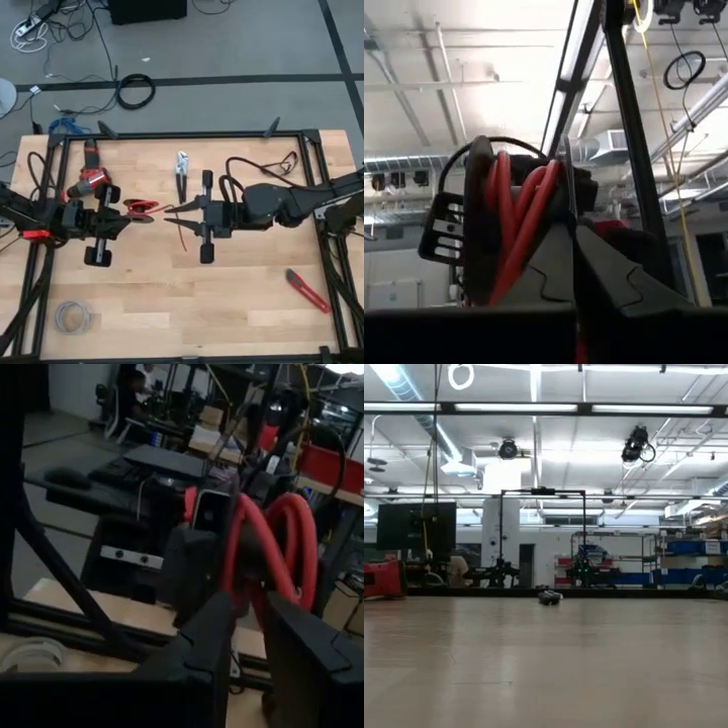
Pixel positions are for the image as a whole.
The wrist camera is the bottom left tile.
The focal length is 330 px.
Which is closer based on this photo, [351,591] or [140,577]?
[140,577]

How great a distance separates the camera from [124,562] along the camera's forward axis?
26.4cm

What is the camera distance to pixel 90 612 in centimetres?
56.0

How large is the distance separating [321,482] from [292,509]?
2.151 meters

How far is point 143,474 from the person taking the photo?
1.062 meters

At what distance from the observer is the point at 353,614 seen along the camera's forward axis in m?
2.258

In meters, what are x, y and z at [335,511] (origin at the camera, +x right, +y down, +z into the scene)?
(1.166, -0.258, 2.398)

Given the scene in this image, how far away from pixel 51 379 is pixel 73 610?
601.1cm

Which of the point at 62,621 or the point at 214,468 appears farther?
the point at 214,468

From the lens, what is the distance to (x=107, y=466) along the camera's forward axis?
1.103 meters

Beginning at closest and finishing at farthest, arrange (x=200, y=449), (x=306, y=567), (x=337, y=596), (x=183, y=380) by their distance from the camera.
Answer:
(x=306, y=567) → (x=200, y=449) → (x=337, y=596) → (x=183, y=380)

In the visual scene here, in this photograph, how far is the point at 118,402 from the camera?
465.2cm

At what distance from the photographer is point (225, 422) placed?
7.177ft

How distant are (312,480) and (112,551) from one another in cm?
207.6

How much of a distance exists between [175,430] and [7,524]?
317.8 cm

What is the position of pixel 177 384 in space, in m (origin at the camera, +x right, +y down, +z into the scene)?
(-0.060, -2.415, 4.952)

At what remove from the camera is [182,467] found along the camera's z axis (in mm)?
1058
